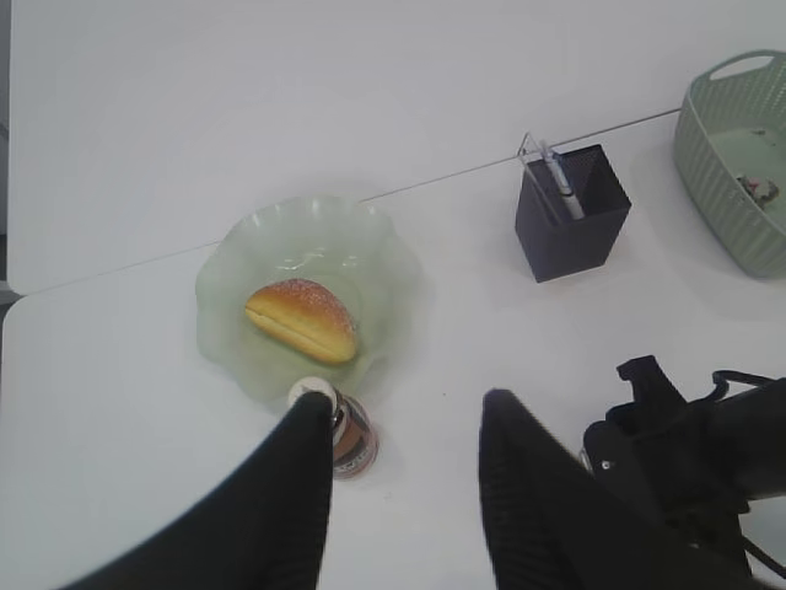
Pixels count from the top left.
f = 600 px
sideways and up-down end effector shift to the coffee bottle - 0.04 meters to the left / 0.21 meters down
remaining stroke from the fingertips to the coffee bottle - 0.28 meters
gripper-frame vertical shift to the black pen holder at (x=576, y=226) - 0.08 meters down
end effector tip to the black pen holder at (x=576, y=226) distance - 0.44 meters
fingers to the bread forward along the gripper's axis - 0.40 meters
